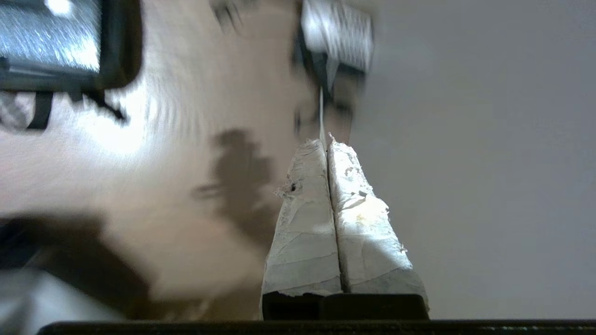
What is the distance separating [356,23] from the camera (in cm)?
78.9

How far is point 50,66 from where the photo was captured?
0.476m

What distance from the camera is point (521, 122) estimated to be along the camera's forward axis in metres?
0.446

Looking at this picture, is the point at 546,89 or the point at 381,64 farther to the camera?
the point at 381,64

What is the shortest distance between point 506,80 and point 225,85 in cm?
56.8

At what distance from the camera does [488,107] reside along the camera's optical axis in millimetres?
495

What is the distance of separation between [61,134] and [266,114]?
43.9cm

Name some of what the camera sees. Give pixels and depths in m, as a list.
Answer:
- telephone (335, 37): 0.757 m
- floor (163, 140): 0.687 m
- bag (117, 46): 0.503 m

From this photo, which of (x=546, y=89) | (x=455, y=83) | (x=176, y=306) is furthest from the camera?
(x=176, y=306)

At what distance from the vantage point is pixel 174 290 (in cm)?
74.7

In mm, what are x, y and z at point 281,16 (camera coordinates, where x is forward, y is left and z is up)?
(750, 42, 384)

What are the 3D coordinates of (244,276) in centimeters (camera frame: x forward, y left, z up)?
(81.5, 14.8, -29.1)

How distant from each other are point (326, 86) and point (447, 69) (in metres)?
0.301

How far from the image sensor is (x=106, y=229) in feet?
2.197

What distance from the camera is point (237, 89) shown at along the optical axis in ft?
2.408

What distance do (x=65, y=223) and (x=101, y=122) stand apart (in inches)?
9.04

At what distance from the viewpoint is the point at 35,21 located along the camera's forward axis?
0.459 m

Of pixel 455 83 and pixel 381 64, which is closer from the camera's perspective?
pixel 455 83
